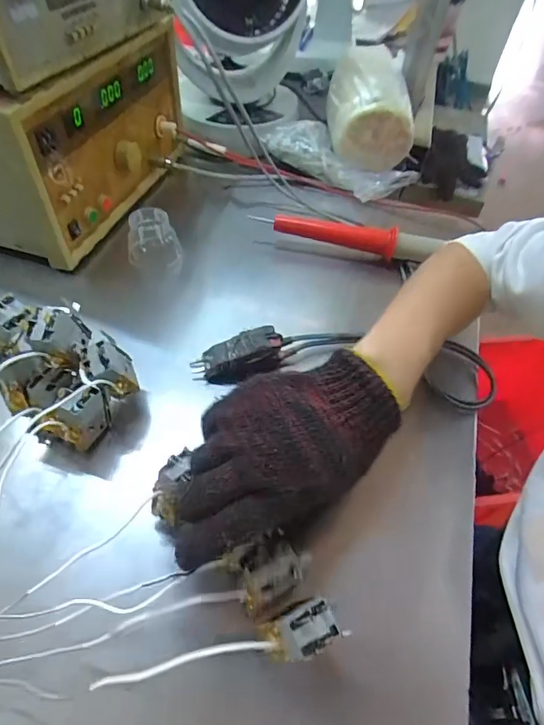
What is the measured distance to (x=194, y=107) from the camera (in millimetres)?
720

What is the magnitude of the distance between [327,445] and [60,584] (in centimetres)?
20.3

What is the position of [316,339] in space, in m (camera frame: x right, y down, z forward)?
(0.044, -0.023, 0.447)

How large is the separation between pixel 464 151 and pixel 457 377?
0.651 metres

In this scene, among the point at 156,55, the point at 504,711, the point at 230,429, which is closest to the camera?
the point at 230,429

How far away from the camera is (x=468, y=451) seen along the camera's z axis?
40.2 cm

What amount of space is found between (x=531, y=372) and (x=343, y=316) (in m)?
0.875

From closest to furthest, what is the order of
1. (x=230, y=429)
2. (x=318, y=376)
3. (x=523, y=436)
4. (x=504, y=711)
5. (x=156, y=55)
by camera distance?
(x=230, y=429) → (x=318, y=376) → (x=504, y=711) → (x=156, y=55) → (x=523, y=436)

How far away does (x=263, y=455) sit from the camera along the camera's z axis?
0.258 metres

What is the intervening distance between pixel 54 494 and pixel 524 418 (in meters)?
1.232

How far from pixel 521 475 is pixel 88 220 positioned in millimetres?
1216

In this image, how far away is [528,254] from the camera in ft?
1.169

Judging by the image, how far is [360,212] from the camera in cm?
63.9

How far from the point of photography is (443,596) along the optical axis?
0.342 m

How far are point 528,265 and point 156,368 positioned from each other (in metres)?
0.415

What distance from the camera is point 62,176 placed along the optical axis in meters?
0.453

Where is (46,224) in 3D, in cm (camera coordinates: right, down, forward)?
(-23.6, -14.4, 46.6)

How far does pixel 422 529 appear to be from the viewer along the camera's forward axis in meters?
0.370

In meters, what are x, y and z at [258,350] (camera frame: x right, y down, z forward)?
(-0.013, -0.011, 0.408)

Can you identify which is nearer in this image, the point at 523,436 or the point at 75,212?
the point at 75,212

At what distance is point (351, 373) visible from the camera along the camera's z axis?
0.306 meters

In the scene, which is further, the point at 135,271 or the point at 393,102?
the point at 393,102
